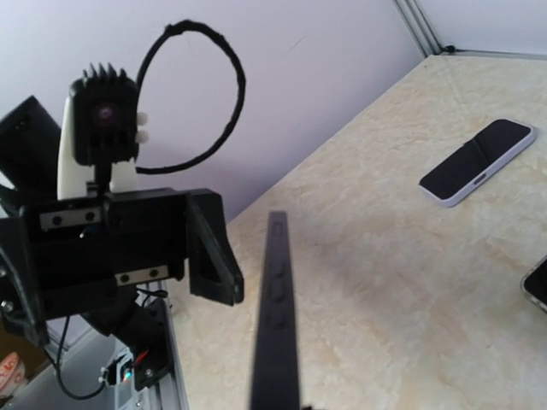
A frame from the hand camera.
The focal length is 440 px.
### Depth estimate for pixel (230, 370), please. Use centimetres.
51.3 cm

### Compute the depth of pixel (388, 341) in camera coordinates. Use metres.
0.405 m

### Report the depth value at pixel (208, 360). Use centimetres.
55.5 cm

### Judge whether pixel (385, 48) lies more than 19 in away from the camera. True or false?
true

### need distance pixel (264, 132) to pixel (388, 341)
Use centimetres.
53.4 cm

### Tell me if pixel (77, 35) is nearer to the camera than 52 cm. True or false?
false

